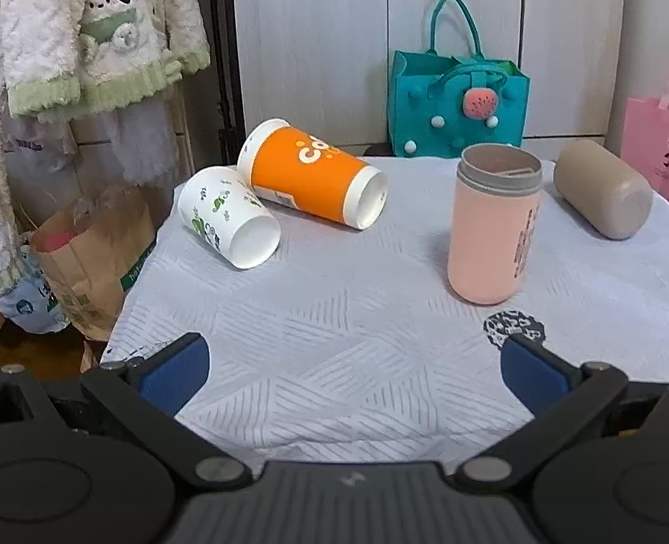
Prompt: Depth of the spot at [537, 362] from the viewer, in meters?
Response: Roughly 0.110 m from the viewpoint.

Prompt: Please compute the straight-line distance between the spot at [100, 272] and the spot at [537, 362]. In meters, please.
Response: Somewhere around 1.058 m.

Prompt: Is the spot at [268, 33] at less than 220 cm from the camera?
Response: yes

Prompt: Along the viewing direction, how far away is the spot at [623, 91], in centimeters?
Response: I'd estimate 106.9 cm.

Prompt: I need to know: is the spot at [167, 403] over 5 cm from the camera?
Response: yes

